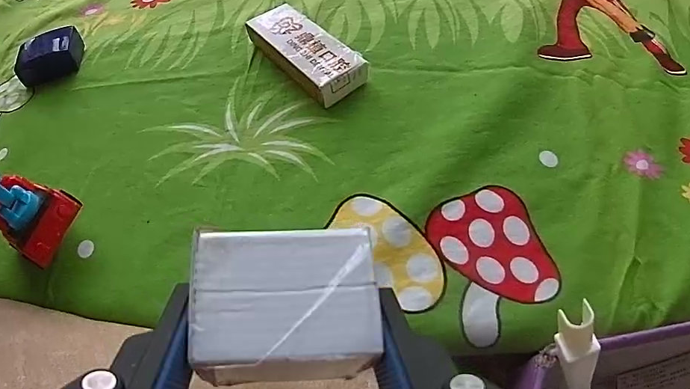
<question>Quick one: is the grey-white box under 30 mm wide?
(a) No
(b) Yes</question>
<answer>a</answer>
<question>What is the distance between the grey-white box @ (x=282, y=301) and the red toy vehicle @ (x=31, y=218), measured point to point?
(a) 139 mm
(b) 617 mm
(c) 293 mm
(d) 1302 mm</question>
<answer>a</answer>
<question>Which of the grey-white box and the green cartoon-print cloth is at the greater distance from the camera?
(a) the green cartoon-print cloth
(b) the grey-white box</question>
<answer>a</answer>
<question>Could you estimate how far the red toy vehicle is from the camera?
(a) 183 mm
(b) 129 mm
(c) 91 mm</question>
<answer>a</answer>
